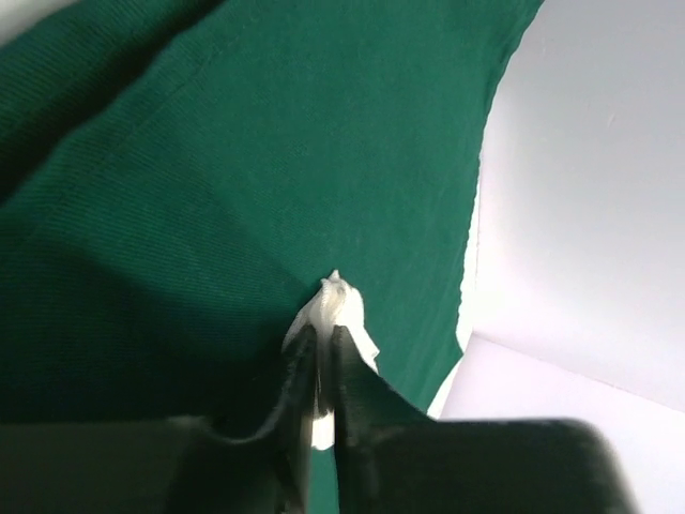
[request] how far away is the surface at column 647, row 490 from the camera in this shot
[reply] That's 0.853 meters.
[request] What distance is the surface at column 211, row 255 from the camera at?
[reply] Approximately 0.092 meters.
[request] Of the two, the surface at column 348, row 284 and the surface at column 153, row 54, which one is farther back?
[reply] The surface at column 348, row 284 is farther.
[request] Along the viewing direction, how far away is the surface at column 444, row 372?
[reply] Looks like 0.564 meters.
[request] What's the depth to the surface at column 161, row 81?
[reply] It's 0.067 meters away.
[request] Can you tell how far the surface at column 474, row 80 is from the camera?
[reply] I'd say 0.230 meters.
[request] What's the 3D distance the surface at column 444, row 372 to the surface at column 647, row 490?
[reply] approx 0.652 meters
